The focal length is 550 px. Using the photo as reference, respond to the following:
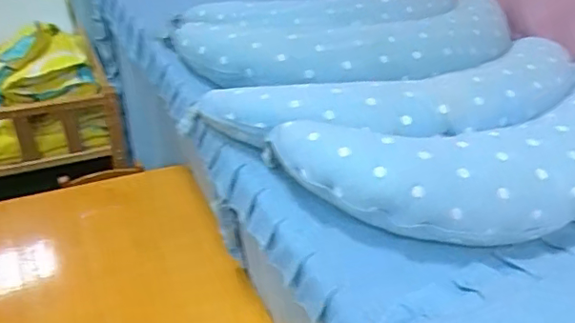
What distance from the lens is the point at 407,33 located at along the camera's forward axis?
1.30 metres

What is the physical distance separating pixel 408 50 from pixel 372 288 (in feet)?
2.08

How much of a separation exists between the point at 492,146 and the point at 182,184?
2.964ft

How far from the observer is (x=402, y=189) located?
35.09 inches

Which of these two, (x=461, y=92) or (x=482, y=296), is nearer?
(x=482, y=296)

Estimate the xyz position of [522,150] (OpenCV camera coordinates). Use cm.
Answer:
(41.2, -2.0, 93.8)

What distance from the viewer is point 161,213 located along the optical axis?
1.58 meters

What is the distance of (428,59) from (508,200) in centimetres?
51.7

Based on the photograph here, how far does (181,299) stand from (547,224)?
875 mm

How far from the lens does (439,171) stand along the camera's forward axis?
2.949 ft

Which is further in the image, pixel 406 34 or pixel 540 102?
pixel 406 34

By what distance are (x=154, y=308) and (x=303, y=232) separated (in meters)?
0.58

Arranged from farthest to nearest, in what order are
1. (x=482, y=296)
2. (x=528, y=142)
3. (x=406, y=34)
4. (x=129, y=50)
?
(x=129, y=50), (x=406, y=34), (x=528, y=142), (x=482, y=296)

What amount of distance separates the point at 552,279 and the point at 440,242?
19.2 centimetres

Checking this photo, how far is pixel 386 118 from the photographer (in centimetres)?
100.2

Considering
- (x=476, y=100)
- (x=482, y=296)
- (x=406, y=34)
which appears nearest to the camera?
(x=482, y=296)

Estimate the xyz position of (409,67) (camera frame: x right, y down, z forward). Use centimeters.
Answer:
(28.8, -22.3, 128.1)

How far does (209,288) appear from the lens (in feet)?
4.51

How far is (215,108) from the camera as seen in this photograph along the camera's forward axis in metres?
1.11

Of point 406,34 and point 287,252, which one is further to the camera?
point 406,34

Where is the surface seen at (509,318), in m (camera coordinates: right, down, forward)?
(0.340, 0.241, 0.811)

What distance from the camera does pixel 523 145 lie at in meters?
0.95

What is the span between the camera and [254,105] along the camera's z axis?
1.08 m
